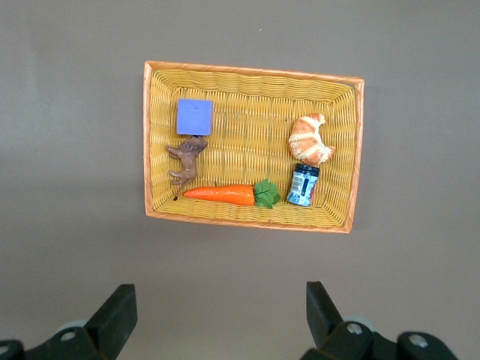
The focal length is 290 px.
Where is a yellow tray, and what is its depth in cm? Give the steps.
Location: (259, 103)
Endpoints: (144, 139), (360, 155)
Apparent size = √((360 - 144)² + (155 - 139)²) = 217 px
True size ≈ 38.9 cm
Depth = focal length × true size / apparent size = 290 × 38.9 / 217 = 52.0 cm
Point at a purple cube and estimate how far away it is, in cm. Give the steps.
Location: (193, 115)
Endpoints: (177, 116), (211, 118)
Apparent size = √((211 - 177)² + (118 - 116)²) = 34 px
True size ≈ 6.1 cm
Depth = focal length × true size / apparent size = 290 × 6.1 / 34 = 52.0 cm
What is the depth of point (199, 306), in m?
0.61
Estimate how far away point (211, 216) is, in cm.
54.2
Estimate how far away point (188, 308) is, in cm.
61.3
